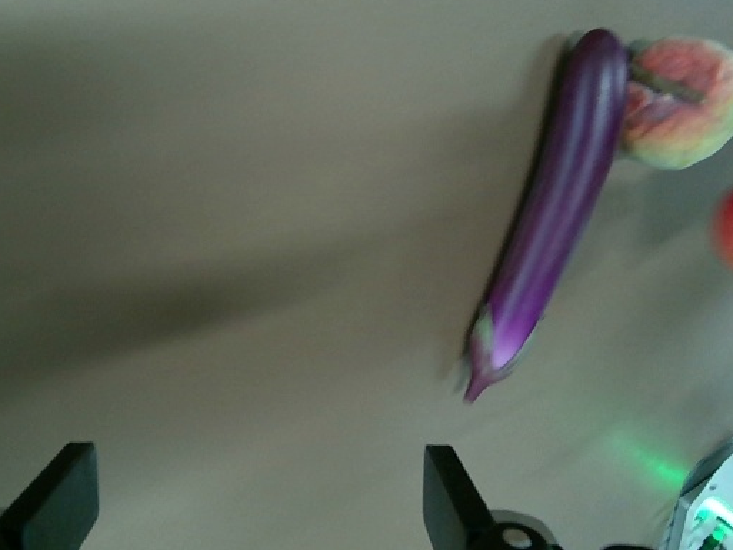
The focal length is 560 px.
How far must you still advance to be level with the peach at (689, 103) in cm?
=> 15.9
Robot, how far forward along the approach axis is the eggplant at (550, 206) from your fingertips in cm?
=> 18.0
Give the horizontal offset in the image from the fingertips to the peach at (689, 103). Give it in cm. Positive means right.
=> 23.2
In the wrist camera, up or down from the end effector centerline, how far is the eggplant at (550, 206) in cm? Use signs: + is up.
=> 7.2
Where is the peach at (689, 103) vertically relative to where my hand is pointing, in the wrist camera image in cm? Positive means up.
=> 13.0
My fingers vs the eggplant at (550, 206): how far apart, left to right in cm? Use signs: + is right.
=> 16.5
